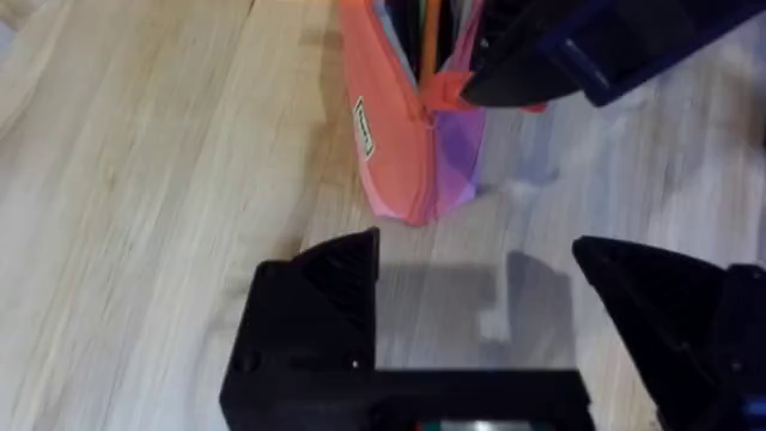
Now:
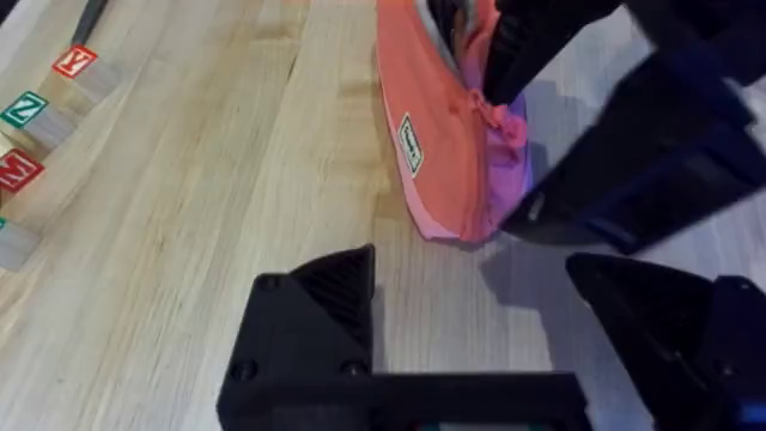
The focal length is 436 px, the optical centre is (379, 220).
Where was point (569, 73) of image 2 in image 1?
hidden
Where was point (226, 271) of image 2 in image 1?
[176, 218]
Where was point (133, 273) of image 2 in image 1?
[84, 208]
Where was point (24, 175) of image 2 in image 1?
out of view
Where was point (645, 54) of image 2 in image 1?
hidden
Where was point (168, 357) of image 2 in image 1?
[119, 292]
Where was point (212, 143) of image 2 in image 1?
[164, 77]
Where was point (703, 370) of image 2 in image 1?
on the gripper
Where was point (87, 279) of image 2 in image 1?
[38, 208]
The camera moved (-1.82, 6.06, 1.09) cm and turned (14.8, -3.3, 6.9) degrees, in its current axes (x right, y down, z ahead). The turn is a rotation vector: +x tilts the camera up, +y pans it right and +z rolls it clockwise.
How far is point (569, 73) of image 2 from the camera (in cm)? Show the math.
In image 1: hidden, so can't triangulate
Estimated depth ≈ 33.2 cm
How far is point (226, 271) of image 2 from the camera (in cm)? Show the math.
In image 1: (176, 218)
Lens distortion: small
Corrected for the turn = (176, 218) rotated by (-14.8, 3.3, -6.9) degrees = (207, 355)
Parallax in y = 355 - 271 = 84 px
Pixels from centre = 355 - 220 = 135 px
Depth = (focal length × move down - pixels from centre × move ahead) / parallax = (436 × 6.06 - 135 × 1.09) / 84 = (2642.16 - 147.15) / 84 = 2495.01 / 84 = 29.7 cm
